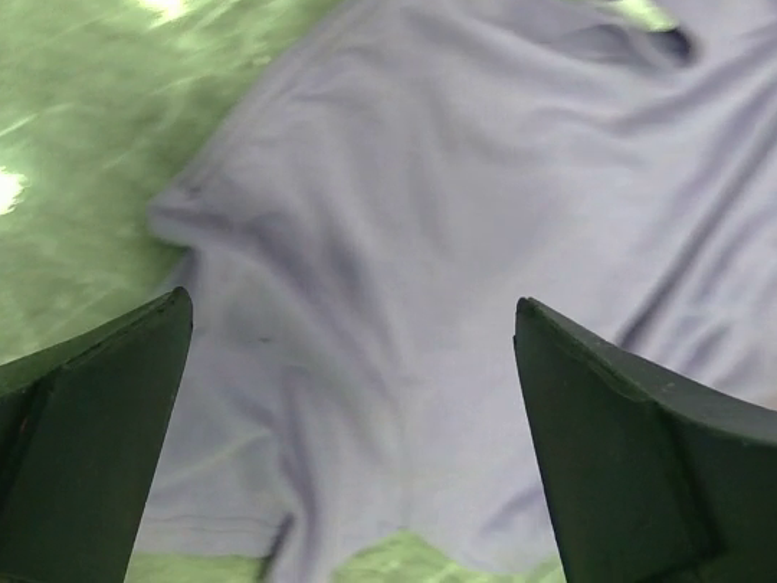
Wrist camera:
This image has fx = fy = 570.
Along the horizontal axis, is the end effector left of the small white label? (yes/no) Yes.
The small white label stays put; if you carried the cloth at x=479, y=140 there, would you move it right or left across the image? Right.
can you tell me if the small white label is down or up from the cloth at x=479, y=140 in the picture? Up.
